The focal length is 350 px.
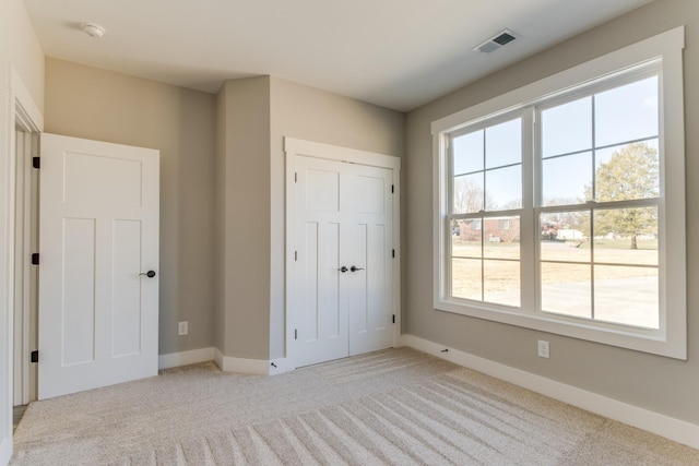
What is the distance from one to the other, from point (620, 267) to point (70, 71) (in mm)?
4445

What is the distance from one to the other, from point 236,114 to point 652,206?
3254 millimetres

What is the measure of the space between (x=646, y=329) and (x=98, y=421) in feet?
11.8

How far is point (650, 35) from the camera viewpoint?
215cm

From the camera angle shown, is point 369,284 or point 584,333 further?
point 369,284

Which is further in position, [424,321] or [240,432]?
[424,321]

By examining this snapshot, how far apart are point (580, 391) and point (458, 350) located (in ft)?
3.46

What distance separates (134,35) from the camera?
2502mm

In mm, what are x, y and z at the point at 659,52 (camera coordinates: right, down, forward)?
(1888, -1099, 2113)

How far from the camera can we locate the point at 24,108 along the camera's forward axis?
2199mm

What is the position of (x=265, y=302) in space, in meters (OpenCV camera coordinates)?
(-0.74, 0.62, 3.09)

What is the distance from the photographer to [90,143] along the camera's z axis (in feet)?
9.11

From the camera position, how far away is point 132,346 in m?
2.91

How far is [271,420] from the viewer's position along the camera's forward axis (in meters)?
2.28

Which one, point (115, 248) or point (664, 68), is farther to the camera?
point (115, 248)

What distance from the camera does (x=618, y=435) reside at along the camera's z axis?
6.89 ft

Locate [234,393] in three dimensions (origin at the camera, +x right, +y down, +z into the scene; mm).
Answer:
(-889, 1239, 2674)

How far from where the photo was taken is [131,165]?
295 centimetres

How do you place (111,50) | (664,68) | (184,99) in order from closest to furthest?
1. (664,68)
2. (111,50)
3. (184,99)

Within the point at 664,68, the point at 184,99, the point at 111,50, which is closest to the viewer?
the point at 664,68

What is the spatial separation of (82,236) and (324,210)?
2.01 metres

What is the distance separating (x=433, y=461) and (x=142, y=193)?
9.67ft

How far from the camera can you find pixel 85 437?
208cm
